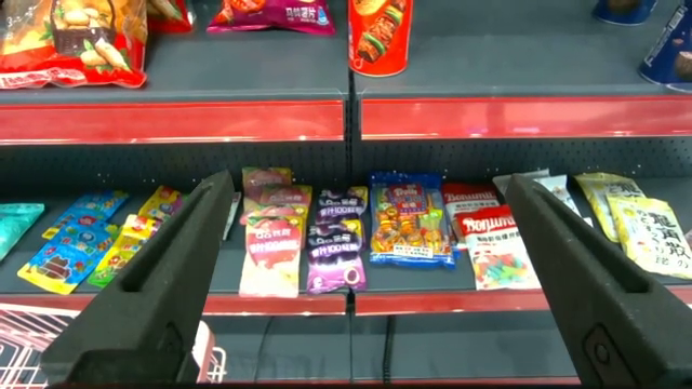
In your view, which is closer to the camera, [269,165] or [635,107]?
[635,107]

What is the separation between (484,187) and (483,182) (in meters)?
0.03

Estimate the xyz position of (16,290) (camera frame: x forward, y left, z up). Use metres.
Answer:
(0.636, 0.619, -0.159)

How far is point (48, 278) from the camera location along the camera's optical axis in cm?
64.7

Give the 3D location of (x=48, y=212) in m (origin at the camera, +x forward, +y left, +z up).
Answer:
(0.775, 0.686, -0.020)

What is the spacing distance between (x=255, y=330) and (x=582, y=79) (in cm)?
94.1

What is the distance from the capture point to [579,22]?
469mm

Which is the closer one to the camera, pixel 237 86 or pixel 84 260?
pixel 237 86

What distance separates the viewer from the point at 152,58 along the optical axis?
40.2 cm

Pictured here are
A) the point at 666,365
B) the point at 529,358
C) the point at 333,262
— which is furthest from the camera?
the point at 529,358

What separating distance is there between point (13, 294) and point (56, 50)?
537 mm

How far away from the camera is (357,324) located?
3.268ft

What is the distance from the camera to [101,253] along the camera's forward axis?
693 millimetres

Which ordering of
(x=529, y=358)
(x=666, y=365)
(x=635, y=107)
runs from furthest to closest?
(x=529, y=358) → (x=635, y=107) → (x=666, y=365)

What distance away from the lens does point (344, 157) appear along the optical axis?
2.559 feet

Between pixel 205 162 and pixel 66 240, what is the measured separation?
31.5 centimetres

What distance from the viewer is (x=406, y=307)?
2.138 feet

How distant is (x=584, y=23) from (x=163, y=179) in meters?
0.85

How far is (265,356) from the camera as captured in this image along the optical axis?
0.95m

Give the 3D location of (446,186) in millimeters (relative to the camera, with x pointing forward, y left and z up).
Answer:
(814, -220, 38)

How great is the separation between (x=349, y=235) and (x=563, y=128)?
44.0cm

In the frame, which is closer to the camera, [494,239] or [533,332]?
[494,239]

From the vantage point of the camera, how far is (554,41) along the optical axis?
422 mm
